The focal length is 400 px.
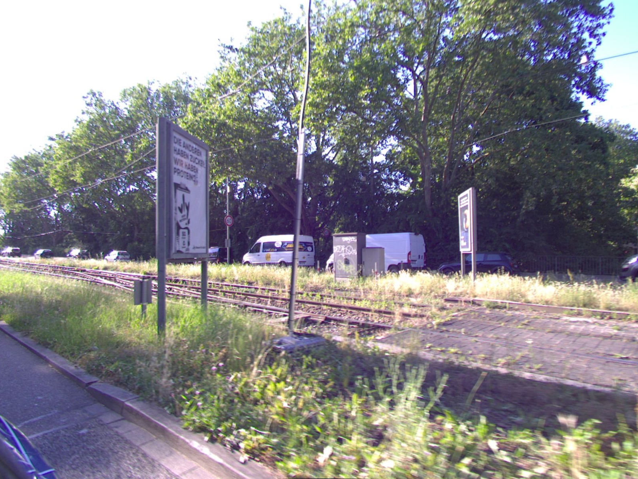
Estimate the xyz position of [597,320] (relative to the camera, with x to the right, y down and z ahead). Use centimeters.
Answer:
(594, 167, 831)

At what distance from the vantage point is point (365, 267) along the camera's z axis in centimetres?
1539

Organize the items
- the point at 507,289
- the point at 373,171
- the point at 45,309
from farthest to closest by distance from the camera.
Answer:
the point at 373,171
the point at 507,289
the point at 45,309

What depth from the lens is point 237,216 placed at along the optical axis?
43386 mm

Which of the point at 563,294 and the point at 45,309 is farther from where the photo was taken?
the point at 563,294

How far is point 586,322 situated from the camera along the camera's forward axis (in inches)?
331

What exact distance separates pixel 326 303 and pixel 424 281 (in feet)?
10.9

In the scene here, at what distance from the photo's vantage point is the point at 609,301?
890cm

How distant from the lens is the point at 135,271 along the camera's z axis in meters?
25.2

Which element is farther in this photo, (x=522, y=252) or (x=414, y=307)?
(x=522, y=252)

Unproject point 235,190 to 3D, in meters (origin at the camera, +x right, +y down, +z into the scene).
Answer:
(-8.37, -4.78, 40.42)

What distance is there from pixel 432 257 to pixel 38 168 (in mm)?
62908

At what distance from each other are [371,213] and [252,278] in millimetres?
13968

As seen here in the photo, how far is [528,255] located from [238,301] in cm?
1832

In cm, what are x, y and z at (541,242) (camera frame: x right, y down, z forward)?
(1305, 20, 2297)

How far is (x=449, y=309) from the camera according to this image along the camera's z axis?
10153 millimetres

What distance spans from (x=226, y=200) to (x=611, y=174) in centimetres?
3293

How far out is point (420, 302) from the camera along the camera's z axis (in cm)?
1139

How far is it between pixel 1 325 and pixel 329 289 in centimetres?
909

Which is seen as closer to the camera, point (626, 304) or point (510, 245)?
point (626, 304)

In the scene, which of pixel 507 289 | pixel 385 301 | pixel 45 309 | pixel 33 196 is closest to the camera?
pixel 45 309

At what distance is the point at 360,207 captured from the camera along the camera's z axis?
1188 inches

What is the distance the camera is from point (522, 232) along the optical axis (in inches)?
931
